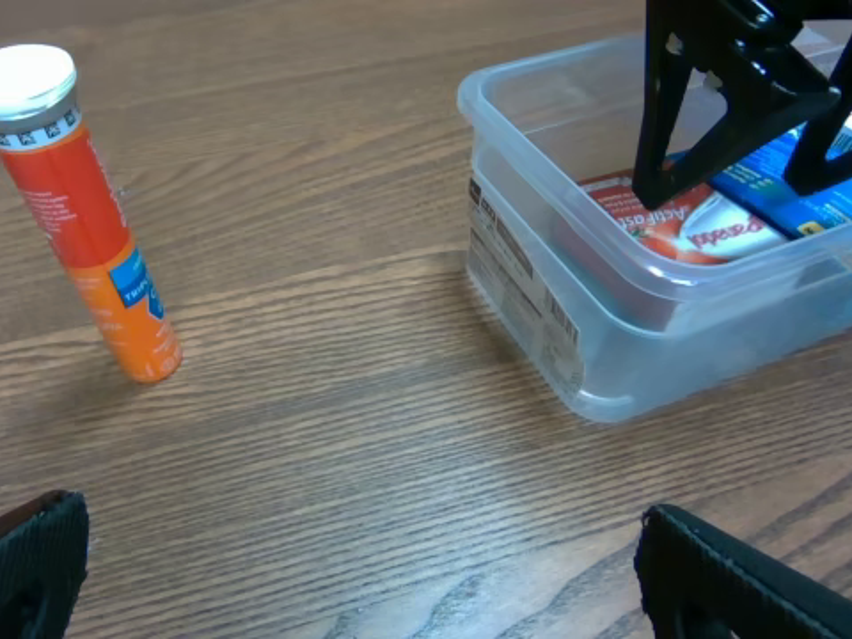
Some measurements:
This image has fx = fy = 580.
What's the horizontal offset of the container at pixel [584, 293] from the tool tip in this view, in centimetres? Number only. Positive means right.
7.7
Please find the distance between the white cap at pixel [6, 86] and the gripper's fingertips. Answer in centimetres. Number only.
15.2
What is the remaining forward travel for the fingers to reach the container at pixel [584, 293], in centimetres? Number only.
11.1
